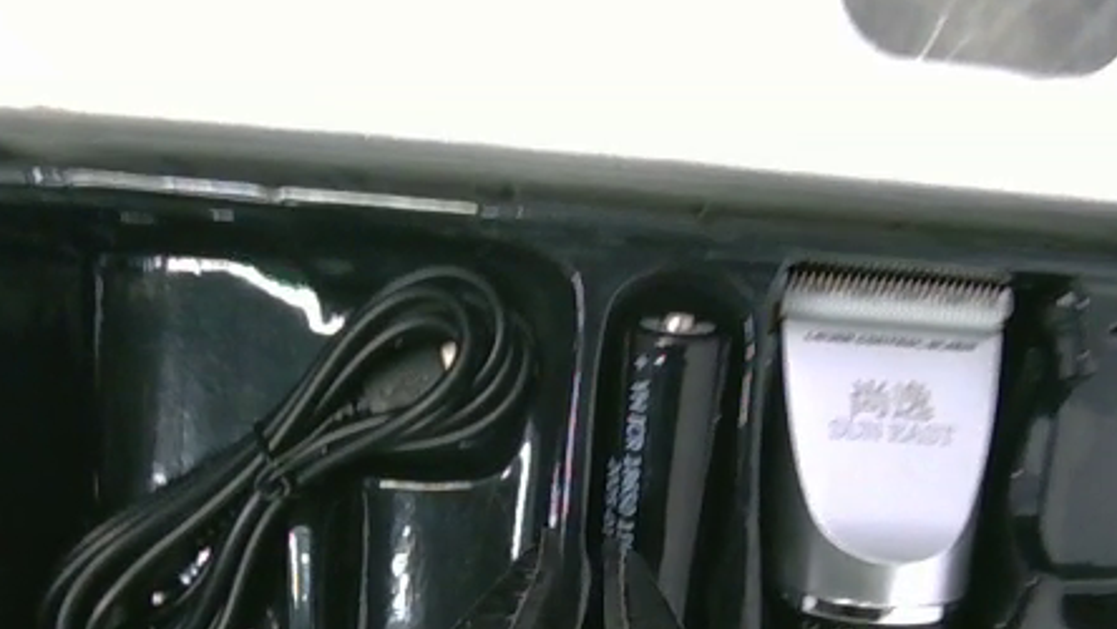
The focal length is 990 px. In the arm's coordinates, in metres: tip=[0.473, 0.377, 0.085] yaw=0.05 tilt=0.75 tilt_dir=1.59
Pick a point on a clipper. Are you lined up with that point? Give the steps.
Clipper: pixel (889, 350)
Where the gripper would land if it went straight down: (581, 548)
Gap right in the image ≈ 0.054 m
Gap up in the image ≈ 0.032 m
Image right, in the arm's axes = (cos(yaw), sin(yaw)) = (cos(0.05), sin(0.05)) = (0.999, 0.050)
Image up, in the arm's axes = (-sin(yaw), cos(yaw)) = (-0.050, 0.999)
Move = gap right · image right + gap up · image up = 0.054 · (0.999, 0.050) + 0.032 · (-0.050, 0.999) = (0.052, 0.035) m
Goal = tip + move = (0.473, 0.377) + (0.052, 0.035) = (0.525, 0.412) m
Length of the move = √(0.052² + 0.035²) = 0.063 m
Lined up (within 0.02 m)? 0.063 ≥ 0.02, so no
